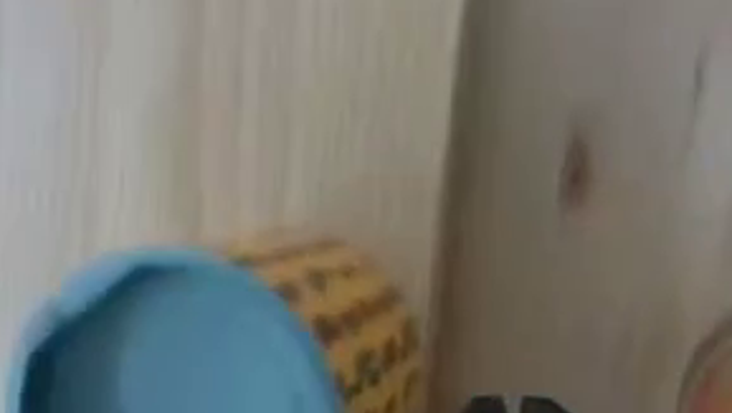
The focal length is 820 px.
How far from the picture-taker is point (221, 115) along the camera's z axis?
0.20m

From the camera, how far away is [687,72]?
0.21 metres

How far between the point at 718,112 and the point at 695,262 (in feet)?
0.13

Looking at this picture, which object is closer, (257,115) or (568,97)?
(257,115)

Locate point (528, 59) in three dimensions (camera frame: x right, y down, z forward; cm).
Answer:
(4.4, -3.9, 22.0)

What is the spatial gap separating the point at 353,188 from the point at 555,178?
0.06 metres

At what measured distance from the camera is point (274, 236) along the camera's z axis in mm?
186

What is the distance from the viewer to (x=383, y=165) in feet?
0.62

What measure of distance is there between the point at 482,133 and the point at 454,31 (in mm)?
47

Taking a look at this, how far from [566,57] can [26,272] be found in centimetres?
15.1

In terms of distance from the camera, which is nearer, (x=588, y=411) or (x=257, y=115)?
(x=257, y=115)

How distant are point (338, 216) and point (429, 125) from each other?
3.0 centimetres

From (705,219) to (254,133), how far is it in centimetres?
11.6

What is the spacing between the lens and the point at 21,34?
21.5 cm

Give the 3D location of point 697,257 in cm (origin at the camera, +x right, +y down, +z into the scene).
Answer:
(8.7, 1.3, 20.8)

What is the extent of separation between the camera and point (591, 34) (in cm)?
21.5

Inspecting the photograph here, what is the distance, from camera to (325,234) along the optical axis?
192 millimetres

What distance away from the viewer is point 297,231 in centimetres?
19.2

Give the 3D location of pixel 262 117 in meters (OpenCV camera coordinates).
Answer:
(-0.024, -0.020, 0.196)

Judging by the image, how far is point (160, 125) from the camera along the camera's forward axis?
204 millimetres
